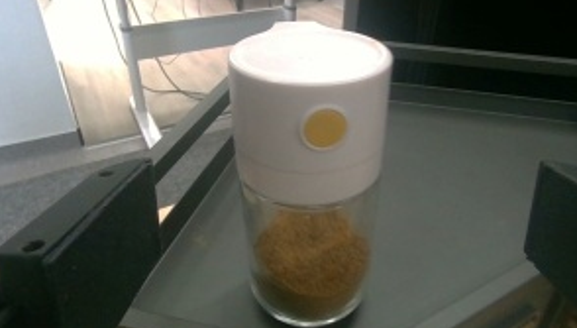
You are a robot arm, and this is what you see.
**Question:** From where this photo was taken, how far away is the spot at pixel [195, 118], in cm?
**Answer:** About 27.0 centimetres

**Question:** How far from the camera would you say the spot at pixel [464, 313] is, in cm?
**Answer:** About 18.9 centimetres

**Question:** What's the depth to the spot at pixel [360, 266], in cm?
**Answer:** About 19.3 centimetres

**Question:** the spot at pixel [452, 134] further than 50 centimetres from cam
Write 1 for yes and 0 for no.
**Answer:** 0

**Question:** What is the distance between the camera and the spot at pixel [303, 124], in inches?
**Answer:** About 5.3 inches

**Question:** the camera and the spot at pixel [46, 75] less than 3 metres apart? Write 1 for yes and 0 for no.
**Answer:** 1

